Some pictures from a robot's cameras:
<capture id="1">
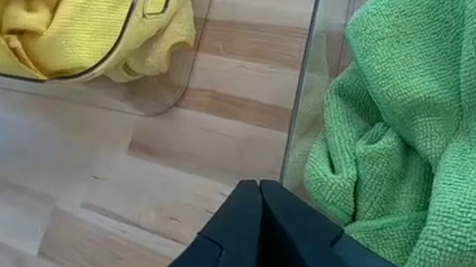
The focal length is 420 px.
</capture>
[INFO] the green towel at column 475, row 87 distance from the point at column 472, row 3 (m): 0.036
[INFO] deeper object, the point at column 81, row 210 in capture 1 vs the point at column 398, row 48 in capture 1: point at column 81, row 210 in capture 1
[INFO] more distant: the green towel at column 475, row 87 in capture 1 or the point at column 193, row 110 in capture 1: point at column 193, row 110 in capture 1
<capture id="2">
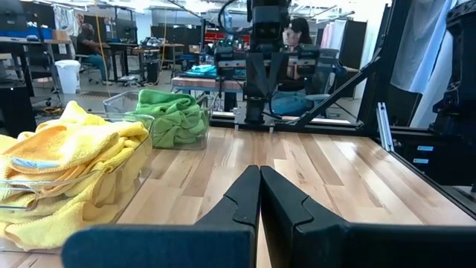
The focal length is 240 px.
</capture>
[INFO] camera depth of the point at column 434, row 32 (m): 2.473
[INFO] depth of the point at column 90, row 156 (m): 0.281
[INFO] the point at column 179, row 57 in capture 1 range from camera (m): 0.319
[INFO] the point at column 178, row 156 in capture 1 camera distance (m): 0.301
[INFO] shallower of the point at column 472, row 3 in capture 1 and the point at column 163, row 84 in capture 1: point at column 472, row 3 in capture 1
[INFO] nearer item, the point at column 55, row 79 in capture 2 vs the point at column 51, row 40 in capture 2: point at column 51, row 40 in capture 2
